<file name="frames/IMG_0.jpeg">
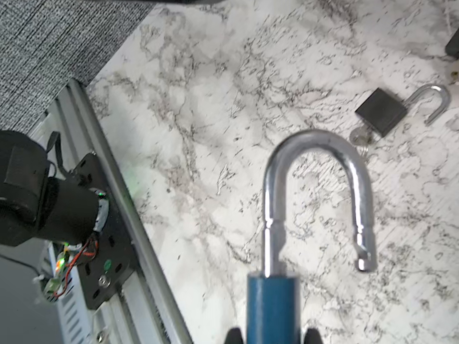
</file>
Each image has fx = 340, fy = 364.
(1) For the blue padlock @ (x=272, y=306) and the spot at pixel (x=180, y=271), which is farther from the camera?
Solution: The spot at pixel (x=180, y=271) is more distant.
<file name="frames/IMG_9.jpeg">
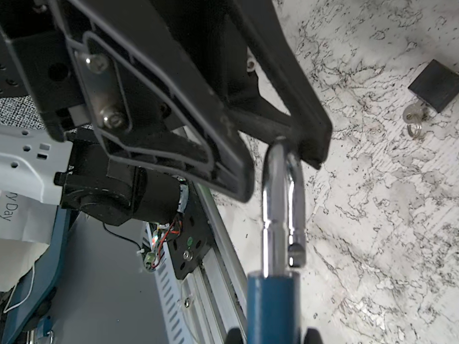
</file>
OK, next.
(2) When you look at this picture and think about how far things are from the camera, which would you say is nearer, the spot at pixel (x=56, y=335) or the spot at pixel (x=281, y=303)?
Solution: The spot at pixel (x=281, y=303) is closer to the camera.
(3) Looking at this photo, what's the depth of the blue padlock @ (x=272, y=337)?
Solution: About 7.6 cm from the camera.
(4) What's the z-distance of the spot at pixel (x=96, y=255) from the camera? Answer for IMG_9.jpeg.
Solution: About 66.1 cm.
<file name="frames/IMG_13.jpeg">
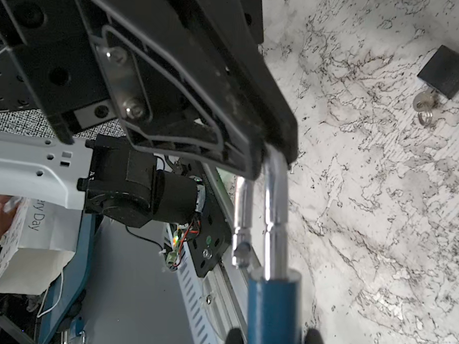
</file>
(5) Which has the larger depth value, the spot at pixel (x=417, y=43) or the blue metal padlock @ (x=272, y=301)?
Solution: The spot at pixel (x=417, y=43), I'd say.
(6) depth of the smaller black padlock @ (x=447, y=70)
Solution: That's 22.4 cm.
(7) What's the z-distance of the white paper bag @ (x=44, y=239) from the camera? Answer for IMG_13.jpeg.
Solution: I'd say 81.5 cm.
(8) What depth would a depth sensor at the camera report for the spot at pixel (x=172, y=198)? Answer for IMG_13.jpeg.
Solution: About 43.9 cm from the camera.
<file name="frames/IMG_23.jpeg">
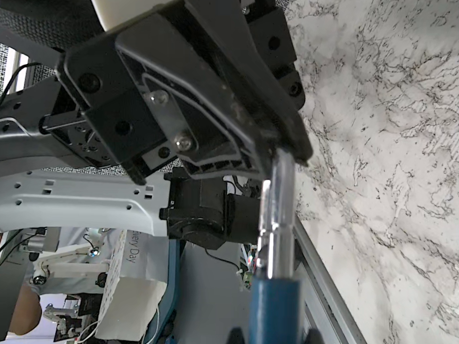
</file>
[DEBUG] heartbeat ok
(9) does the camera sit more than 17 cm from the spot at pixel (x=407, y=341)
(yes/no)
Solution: Yes
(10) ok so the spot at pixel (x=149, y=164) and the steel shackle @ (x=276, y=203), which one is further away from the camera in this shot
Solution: The spot at pixel (x=149, y=164) is farther.
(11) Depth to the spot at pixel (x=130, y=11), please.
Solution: It's about 13.8 cm away.
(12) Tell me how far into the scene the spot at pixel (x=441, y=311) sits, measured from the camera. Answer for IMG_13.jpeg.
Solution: The camera is 20.4 cm from the spot at pixel (x=441, y=311).
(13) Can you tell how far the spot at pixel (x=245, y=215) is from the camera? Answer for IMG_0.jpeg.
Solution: 31.2 cm from the camera.
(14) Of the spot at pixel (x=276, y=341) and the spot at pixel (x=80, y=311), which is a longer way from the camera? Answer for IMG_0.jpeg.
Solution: The spot at pixel (x=80, y=311), it's more distant.
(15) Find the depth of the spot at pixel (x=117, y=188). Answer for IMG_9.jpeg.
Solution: Around 38.5 cm.
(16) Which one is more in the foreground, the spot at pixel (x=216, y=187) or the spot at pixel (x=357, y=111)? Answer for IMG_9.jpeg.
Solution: The spot at pixel (x=216, y=187) is closer.
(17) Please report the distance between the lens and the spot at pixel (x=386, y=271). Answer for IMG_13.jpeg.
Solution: Close to 24.0 cm.
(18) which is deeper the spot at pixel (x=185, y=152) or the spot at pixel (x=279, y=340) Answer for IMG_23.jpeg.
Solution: The spot at pixel (x=185, y=152) is the farther one.
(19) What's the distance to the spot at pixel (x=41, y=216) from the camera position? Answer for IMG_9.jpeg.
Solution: That's 82.6 cm.
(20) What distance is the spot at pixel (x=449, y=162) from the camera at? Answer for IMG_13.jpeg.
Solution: Roughly 21.9 cm.
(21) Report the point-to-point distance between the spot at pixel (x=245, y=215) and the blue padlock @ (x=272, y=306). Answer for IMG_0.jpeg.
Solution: Estimated: 23.5 cm.
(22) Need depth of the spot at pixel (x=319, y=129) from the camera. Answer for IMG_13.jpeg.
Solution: About 33.3 cm from the camera.
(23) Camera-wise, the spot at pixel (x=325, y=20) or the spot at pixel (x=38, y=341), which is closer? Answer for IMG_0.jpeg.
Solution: Going with the spot at pixel (x=325, y=20).
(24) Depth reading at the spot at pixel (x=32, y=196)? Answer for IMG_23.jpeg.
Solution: 40.1 cm from the camera.
